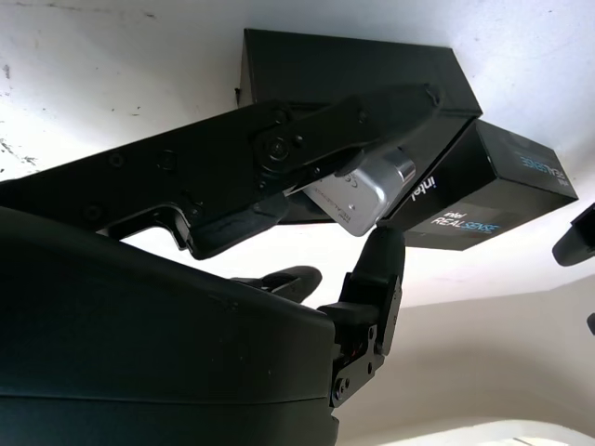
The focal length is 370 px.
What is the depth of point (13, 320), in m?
0.044
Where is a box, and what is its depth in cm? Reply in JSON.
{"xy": [498, 180], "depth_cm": 19.6}
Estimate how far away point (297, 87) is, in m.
0.127
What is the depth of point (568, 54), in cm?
17.3
